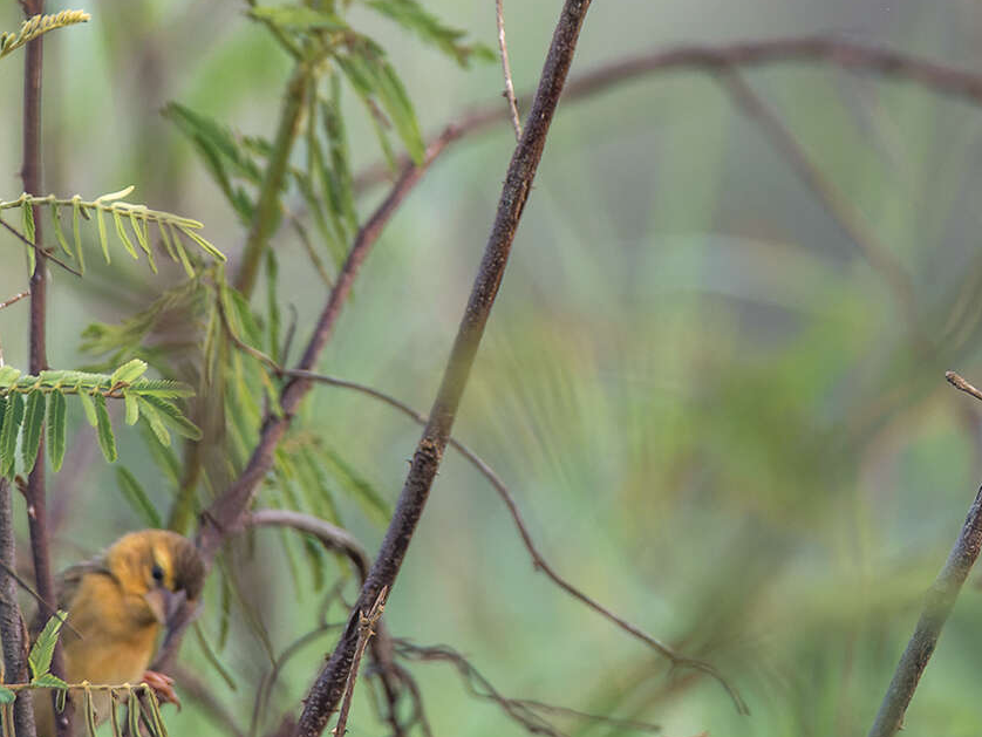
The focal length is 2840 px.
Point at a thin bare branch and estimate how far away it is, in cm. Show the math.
Location: (529, 538)
Opposite edges: (293, 370), (744, 711)
Size in the image = sqrt((744 - 293)^2 + (711 - 370)^2) = 565 px
Actual size: about 18.9 cm
Distance from the camera = focal length * actual size / size in the image = 2840 * 18.9 / 565 = 95.0 cm
